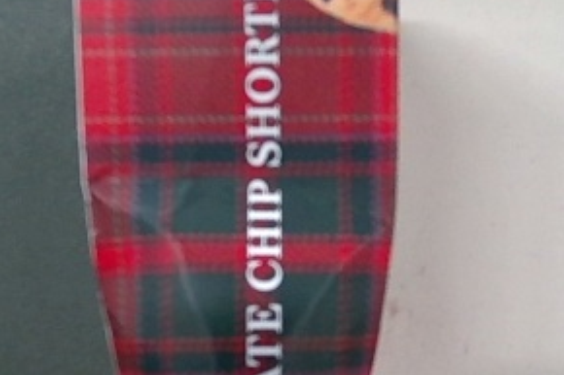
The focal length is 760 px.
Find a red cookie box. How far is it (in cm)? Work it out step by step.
Pixel: (236, 271)
Edges: (92, 250), (389, 250)
Span in pixels = 389 - 92 = 297 px
Real span ~ 2.9 cm
Depth = focal length * real span / span in pixels = 760 * 2.9 / 297 = 7.4 cm
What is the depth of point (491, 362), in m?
0.205
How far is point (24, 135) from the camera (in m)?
0.202
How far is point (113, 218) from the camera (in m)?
0.073
